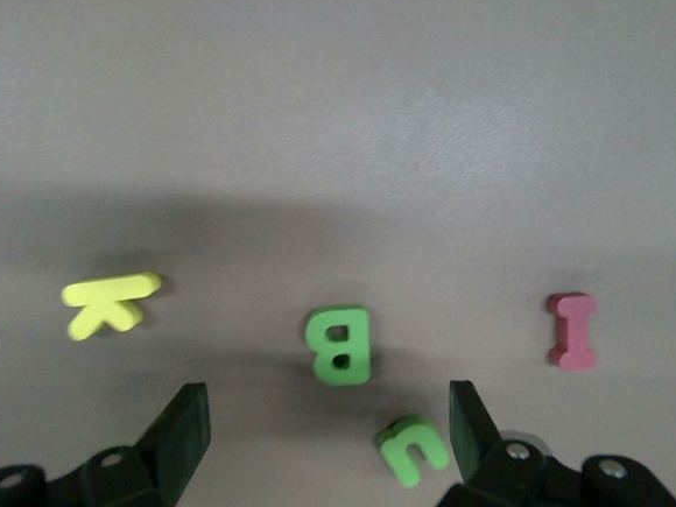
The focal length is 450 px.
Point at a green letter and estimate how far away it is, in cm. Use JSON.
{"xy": [337, 332], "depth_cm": 18.4}
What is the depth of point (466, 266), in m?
0.187
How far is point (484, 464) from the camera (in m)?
0.102
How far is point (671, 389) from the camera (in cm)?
19.9
